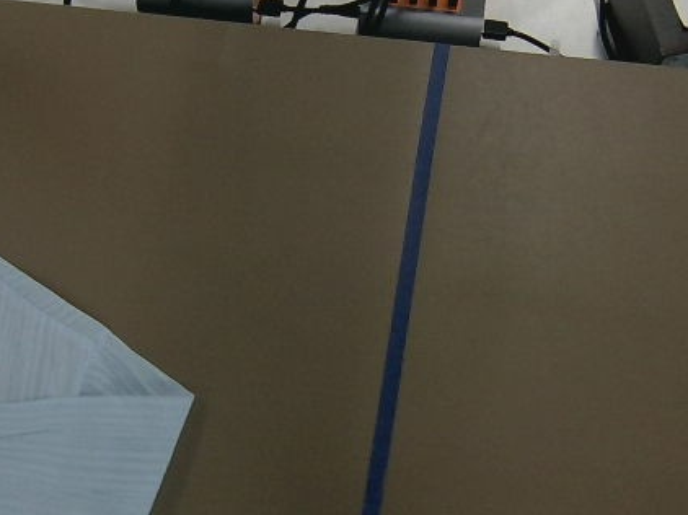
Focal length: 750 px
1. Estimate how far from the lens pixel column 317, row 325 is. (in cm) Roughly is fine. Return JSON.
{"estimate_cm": 44}
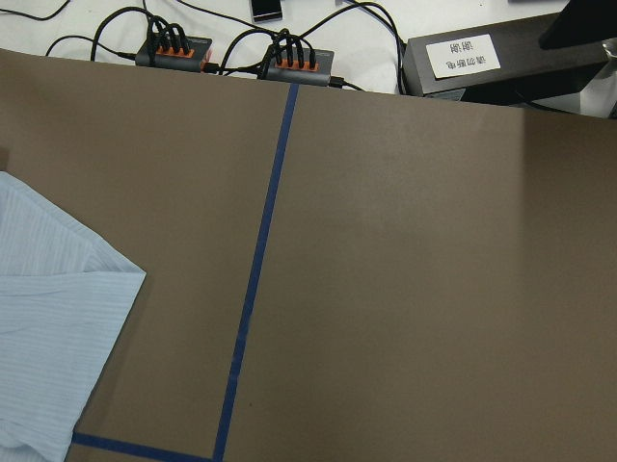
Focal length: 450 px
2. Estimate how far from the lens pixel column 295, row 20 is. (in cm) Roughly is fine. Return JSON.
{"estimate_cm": 65}
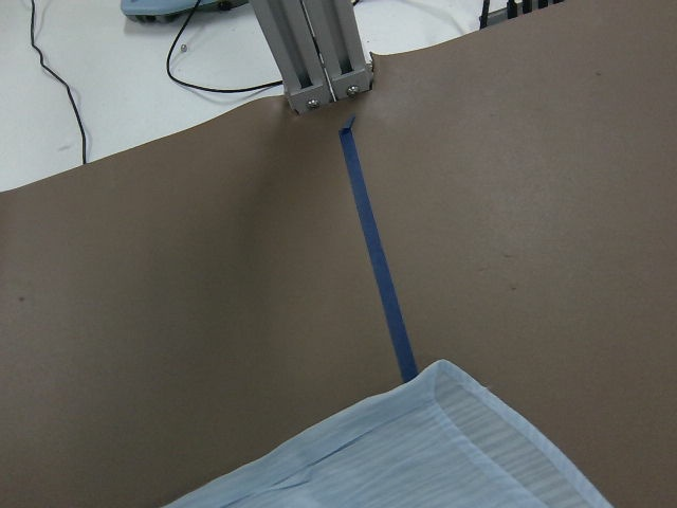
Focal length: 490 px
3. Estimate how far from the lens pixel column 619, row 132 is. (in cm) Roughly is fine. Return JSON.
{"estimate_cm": 32}
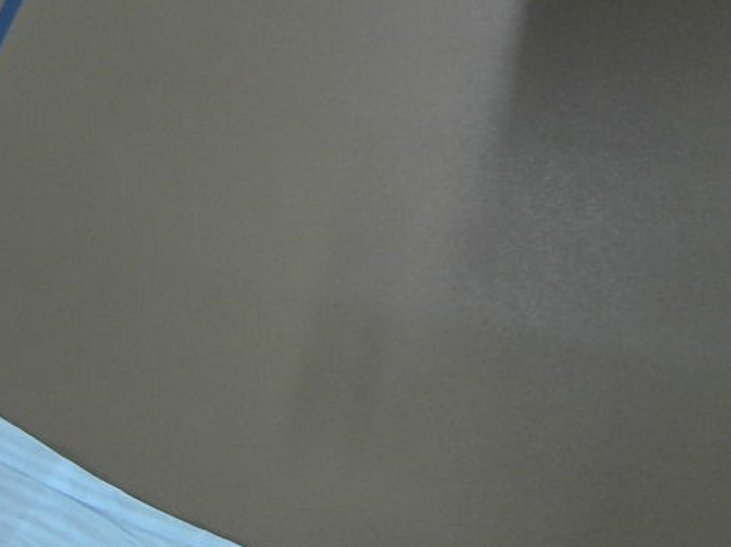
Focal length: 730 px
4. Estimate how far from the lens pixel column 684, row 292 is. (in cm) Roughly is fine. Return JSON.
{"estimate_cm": 28}
